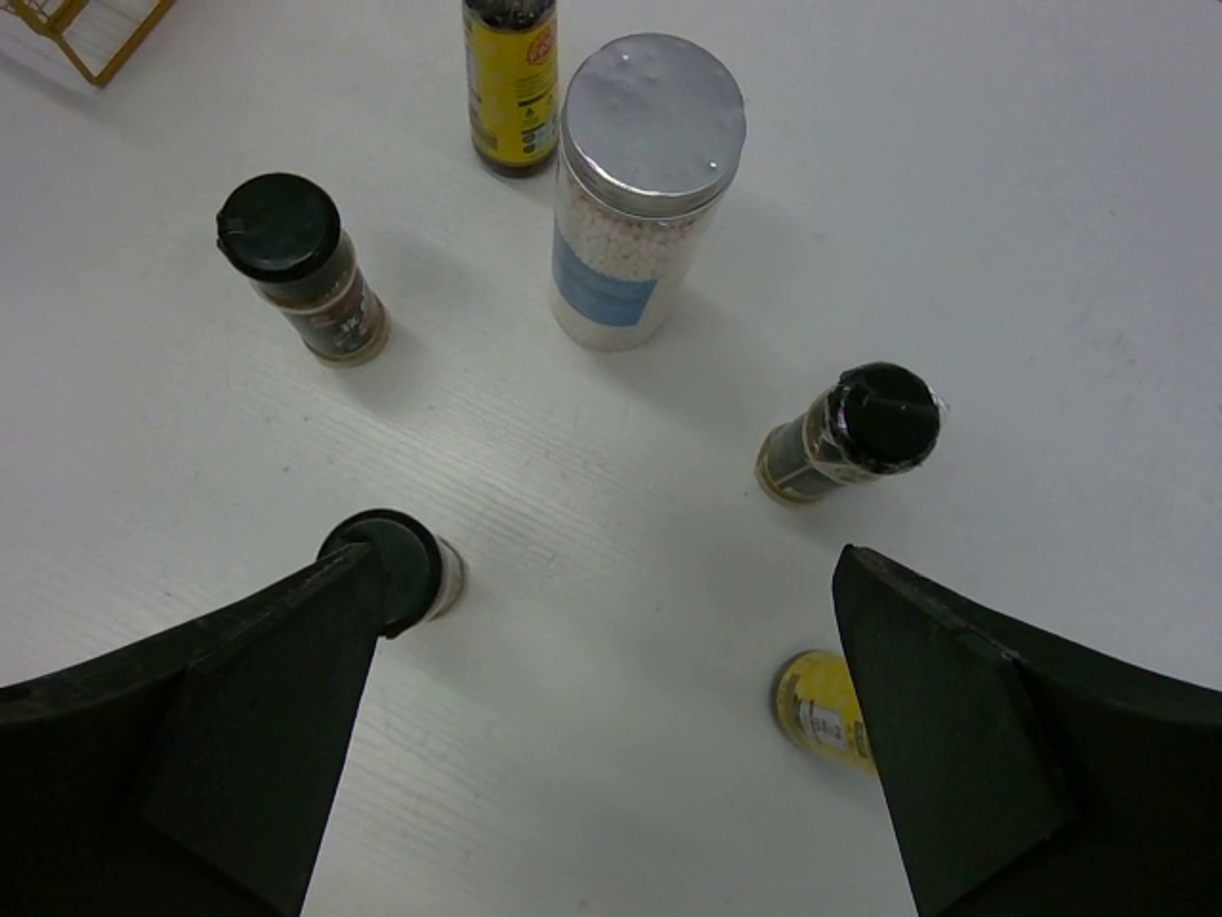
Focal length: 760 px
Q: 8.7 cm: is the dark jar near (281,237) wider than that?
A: No
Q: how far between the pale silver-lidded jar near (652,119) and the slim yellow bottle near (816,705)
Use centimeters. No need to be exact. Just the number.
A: 22
